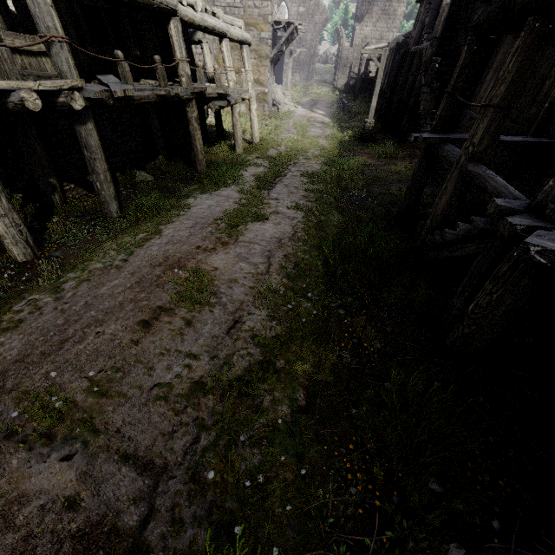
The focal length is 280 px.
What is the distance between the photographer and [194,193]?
8.74m

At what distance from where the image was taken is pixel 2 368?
10.8 ft

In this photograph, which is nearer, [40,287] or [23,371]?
[23,371]

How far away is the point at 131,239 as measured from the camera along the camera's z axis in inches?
228

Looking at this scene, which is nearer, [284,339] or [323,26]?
[284,339]

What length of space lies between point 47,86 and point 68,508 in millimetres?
6737

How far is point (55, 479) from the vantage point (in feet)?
8.06

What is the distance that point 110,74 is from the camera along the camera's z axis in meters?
9.08

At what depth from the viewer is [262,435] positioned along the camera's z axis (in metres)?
2.90

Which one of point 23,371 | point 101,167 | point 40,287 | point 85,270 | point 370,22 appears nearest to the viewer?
point 23,371

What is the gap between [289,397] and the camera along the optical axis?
10.8 ft

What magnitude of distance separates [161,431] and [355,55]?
51.2 m

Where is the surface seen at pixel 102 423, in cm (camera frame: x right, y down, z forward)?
(-181, 151, 287)

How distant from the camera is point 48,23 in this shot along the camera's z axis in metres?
5.36

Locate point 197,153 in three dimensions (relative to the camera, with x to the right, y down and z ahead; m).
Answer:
(-3.06, -4.74, 10.58)

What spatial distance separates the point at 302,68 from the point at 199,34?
33908mm

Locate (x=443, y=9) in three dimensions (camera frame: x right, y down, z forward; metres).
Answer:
(8.61, -13.92, 14.39)

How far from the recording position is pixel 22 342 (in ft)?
11.8

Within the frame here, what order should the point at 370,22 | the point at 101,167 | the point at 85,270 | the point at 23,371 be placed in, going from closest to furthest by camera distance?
the point at 23,371 < the point at 85,270 < the point at 101,167 < the point at 370,22

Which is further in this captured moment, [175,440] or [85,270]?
[85,270]

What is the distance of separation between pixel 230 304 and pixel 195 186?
21.5 ft

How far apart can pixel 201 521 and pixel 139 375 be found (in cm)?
171

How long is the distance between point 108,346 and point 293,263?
11.1 ft
